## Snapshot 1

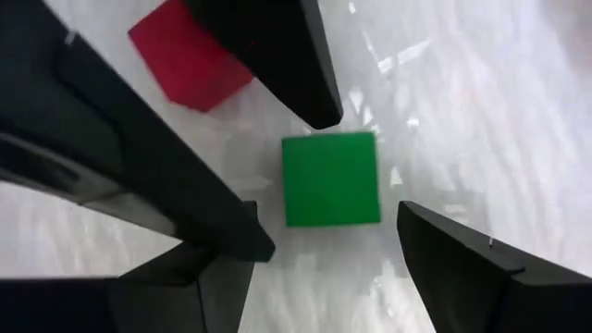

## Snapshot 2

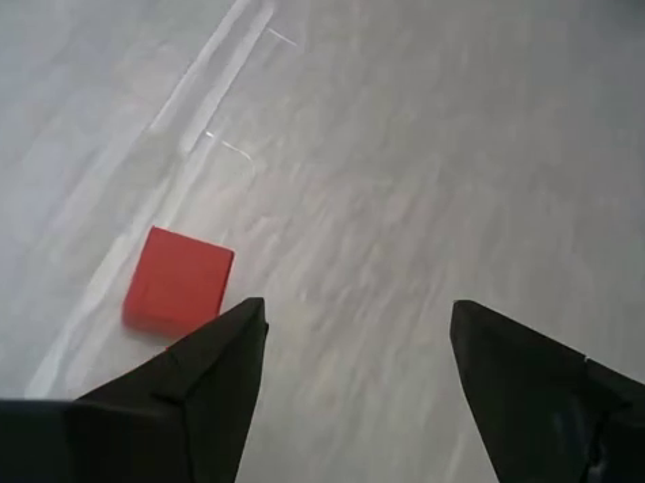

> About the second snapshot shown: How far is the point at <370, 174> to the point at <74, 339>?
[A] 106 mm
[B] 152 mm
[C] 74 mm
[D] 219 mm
B
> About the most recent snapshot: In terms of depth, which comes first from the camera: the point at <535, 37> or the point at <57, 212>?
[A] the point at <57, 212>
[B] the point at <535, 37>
A
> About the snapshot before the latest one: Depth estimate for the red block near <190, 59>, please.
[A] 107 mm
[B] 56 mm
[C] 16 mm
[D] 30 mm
A
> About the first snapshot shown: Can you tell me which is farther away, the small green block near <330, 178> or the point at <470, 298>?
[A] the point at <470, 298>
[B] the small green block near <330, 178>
B
